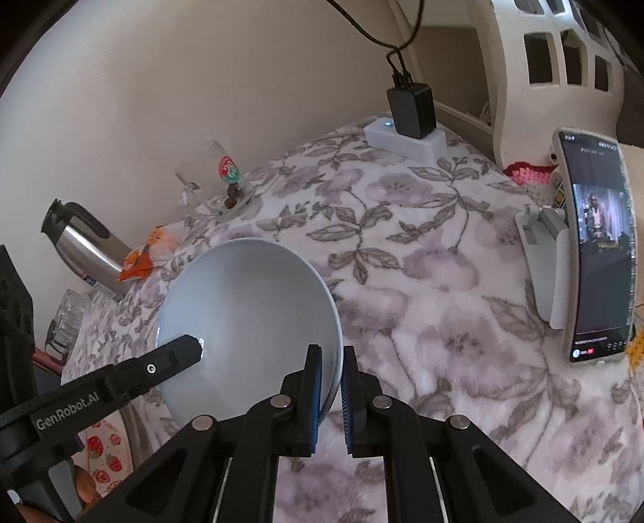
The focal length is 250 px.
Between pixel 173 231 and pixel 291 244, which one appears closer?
pixel 291 244

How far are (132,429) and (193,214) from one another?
0.41 metres

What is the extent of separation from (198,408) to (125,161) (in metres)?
0.54

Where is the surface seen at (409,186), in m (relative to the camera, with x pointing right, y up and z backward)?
(0.099, 0.088, -0.269)

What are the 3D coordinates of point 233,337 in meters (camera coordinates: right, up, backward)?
(-0.058, -0.048, -0.152)

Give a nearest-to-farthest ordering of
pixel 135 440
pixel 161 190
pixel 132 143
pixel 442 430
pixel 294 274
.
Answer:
1. pixel 442 430
2. pixel 294 274
3. pixel 135 440
4. pixel 132 143
5. pixel 161 190

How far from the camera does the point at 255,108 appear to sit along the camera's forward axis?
40.1 cm

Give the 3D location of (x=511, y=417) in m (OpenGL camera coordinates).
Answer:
(0.128, -0.101, -0.110)

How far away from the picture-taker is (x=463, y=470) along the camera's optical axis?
1.57 inches

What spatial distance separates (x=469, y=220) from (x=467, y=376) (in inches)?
5.70

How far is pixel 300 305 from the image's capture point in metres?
0.14

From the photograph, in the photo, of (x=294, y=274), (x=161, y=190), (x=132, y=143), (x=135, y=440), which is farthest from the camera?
(x=161, y=190)

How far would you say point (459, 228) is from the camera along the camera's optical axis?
0.21 meters

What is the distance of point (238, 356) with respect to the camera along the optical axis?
0.15 m

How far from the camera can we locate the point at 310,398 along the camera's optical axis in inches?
3.00

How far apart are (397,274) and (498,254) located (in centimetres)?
9.5

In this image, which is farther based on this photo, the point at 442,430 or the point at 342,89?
the point at 342,89

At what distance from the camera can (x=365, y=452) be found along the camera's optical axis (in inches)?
2.33

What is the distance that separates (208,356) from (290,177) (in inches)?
11.94

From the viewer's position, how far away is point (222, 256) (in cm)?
14.6

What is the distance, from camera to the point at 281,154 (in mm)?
474

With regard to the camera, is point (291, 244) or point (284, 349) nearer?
point (284, 349)

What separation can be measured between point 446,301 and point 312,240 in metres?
0.15
